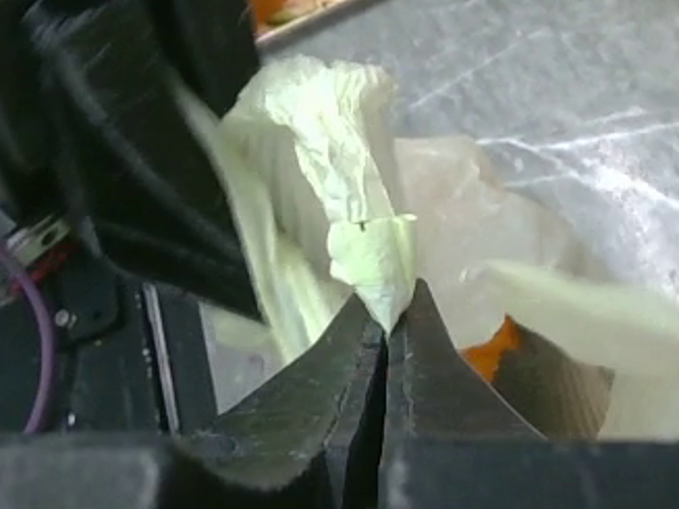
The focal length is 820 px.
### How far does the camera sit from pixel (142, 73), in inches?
7.1

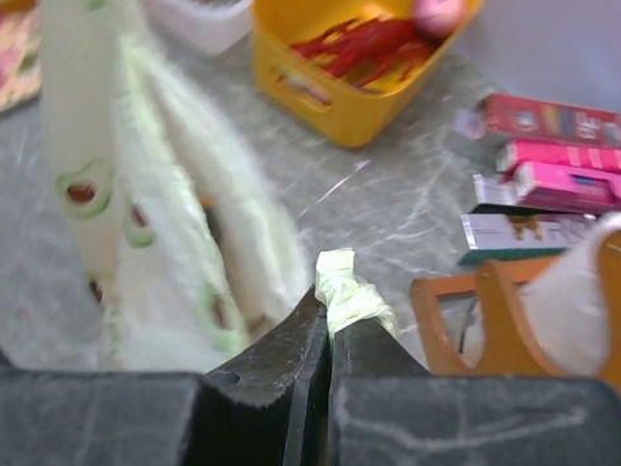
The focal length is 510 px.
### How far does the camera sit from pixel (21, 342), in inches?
19.0

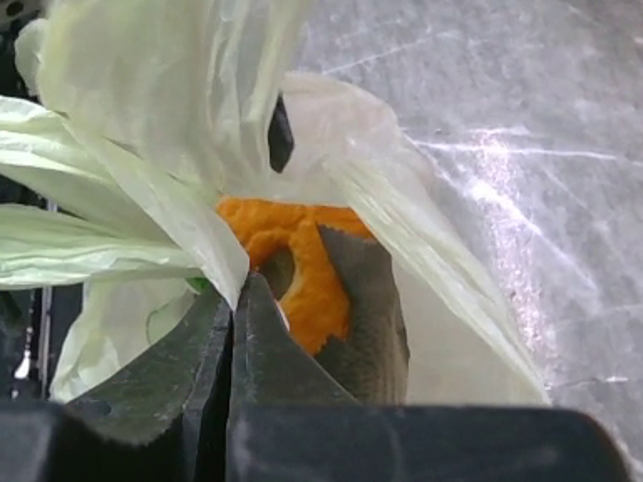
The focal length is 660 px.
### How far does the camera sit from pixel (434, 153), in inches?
16.1

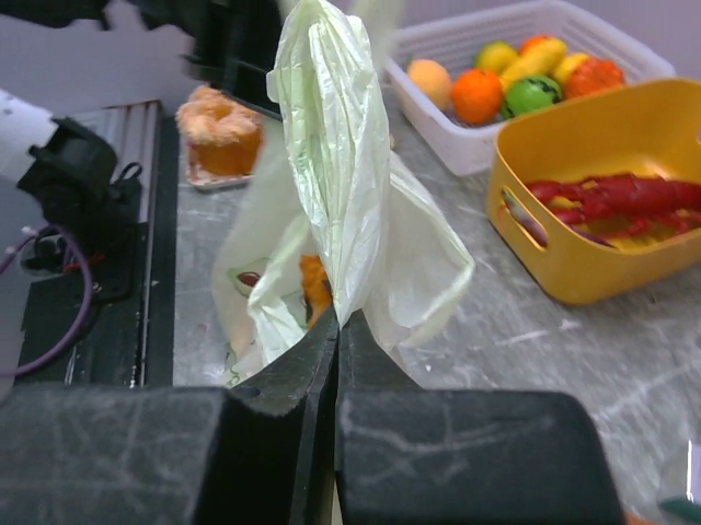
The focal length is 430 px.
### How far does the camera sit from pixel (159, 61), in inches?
26.5

